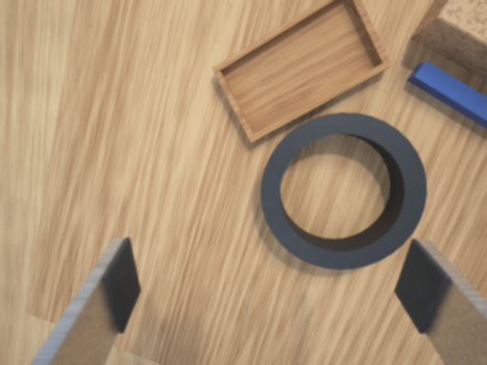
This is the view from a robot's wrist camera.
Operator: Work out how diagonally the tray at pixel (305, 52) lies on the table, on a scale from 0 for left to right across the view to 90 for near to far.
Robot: approx. 28°
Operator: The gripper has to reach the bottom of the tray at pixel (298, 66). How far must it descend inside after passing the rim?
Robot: approx. 0.8 cm
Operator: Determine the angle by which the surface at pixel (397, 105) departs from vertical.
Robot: approx. 90°
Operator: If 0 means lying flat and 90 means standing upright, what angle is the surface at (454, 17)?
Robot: approx. 1°
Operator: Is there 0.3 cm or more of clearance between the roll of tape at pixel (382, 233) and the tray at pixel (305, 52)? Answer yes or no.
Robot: yes
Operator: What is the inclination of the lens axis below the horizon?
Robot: approx. 78°
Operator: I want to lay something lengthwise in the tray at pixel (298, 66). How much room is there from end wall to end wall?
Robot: approx. 9.1 cm
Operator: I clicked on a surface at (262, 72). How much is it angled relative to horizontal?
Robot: approx. 0°
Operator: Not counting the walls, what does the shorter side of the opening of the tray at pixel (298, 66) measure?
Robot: approx. 4.8 cm
